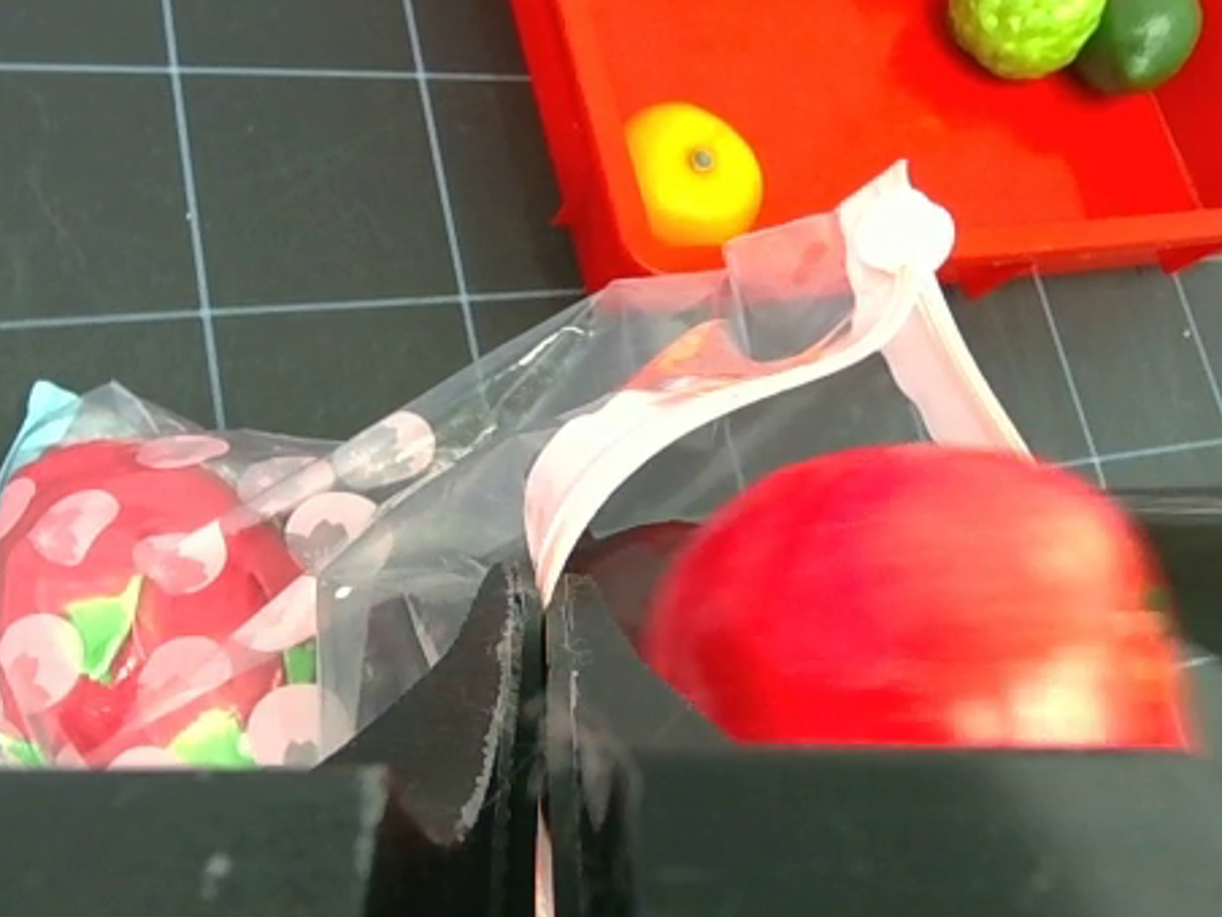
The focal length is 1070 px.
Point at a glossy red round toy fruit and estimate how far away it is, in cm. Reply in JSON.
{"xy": [904, 596], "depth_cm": 14.6}
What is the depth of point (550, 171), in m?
0.48
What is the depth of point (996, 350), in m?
0.54
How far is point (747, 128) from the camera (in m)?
0.52
